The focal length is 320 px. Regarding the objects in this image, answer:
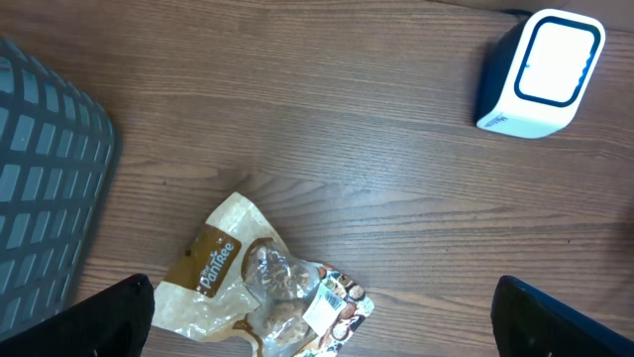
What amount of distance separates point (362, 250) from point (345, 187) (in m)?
0.08

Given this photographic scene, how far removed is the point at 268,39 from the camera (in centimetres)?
40.7

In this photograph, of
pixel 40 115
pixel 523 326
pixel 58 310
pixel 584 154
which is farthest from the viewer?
pixel 584 154

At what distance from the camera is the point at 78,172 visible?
305mm

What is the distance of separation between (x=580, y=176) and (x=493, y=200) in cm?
12.1

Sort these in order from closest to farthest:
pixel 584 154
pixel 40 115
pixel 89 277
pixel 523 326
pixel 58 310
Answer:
1. pixel 523 326
2. pixel 40 115
3. pixel 58 310
4. pixel 89 277
5. pixel 584 154

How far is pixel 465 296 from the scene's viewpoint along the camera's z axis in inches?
15.70

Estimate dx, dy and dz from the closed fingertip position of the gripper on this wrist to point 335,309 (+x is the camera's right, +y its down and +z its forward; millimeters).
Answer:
(19, 111, 263)

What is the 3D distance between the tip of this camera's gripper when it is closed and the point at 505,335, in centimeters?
5.2

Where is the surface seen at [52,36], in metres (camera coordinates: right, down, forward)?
(-0.334, -0.180, 0.397)

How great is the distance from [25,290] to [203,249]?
147 millimetres

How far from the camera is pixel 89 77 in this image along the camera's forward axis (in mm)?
396

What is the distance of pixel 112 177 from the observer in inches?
15.33

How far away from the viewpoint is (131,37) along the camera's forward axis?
0.40 meters

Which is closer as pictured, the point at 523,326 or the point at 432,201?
the point at 523,326

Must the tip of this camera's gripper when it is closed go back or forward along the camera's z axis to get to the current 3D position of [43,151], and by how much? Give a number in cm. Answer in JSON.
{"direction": "forward", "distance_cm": 15.6}

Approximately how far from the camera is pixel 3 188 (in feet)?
0.73

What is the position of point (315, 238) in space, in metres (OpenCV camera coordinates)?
(-0.005, 0.071, 0.395)

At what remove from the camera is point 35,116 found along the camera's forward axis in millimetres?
236

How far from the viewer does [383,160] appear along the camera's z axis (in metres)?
0.41

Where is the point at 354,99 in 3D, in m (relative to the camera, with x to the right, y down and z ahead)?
(0.044, -0.102, 0.407)

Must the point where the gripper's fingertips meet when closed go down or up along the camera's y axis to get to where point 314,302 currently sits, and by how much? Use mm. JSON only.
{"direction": "down", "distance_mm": 103}

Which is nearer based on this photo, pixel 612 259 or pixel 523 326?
pixel 523 326

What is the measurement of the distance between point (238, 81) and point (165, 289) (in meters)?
0.25

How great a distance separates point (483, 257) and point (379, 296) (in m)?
0.14

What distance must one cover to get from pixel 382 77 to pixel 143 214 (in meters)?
0.34

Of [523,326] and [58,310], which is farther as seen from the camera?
[58,310]
